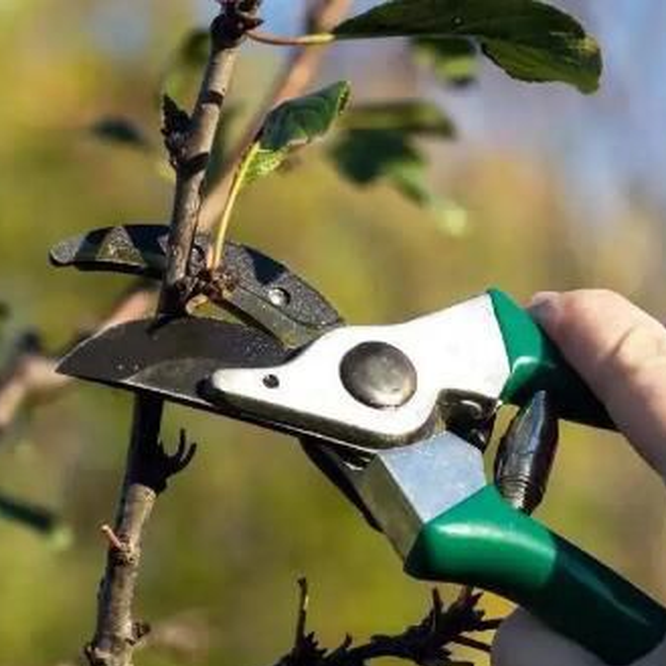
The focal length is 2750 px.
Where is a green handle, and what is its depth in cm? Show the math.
Position in the image: (539, 575)
Edges: (428, 523), (662, 636)
Span in the image = sqrt((662 - 428)**2 + (636 - 523)**2) = 260 px
Actual span ~ 5.9 cm
Distance from the camera = focal length * actual span / span in the image = 2750 * 5.9 / 260 = 62.4 cm
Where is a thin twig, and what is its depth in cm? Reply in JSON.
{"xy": [328, 662], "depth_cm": 59.9}
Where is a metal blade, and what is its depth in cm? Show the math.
Position in the image: (191, 367)
Edges: (98, 335), (365, 456)
Span in the image = sqrt((365 - 98)**2 + (456 - 335)**2) = 293 px
Actual span ~ 6.5 cm
Distance from the camera = focal length * actual span / span in the image = 2750 * 6.5 / 293 = 61.0 cm
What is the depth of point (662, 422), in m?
0.612
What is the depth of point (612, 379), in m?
0.635
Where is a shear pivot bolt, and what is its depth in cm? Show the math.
Position in the image: (379, 375)
Edges: (343, 361), (415, 391)
Span in the image = sqrt((415 - 343)**2 + (391 - 361)**2) = 78 px
Actual span ~ 1.9 cm
Distance from the camera = focal length * actual span / span in the image = 2750 * 1.9 / 78 = 67.0 cm
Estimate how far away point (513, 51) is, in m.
0.625
